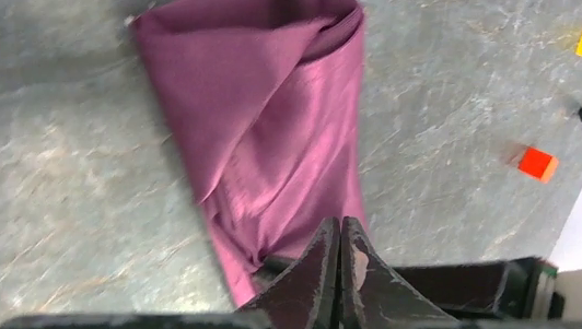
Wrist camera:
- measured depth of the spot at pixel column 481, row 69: 0.31 m.
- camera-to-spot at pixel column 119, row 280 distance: 0.20 m.
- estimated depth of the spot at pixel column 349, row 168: 0.24 m.
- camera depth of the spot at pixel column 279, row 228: 0.22 m.
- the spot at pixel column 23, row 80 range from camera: 0.14 m.
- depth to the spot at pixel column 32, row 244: 0.17 m.
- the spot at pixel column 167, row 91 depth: 0.15 m.
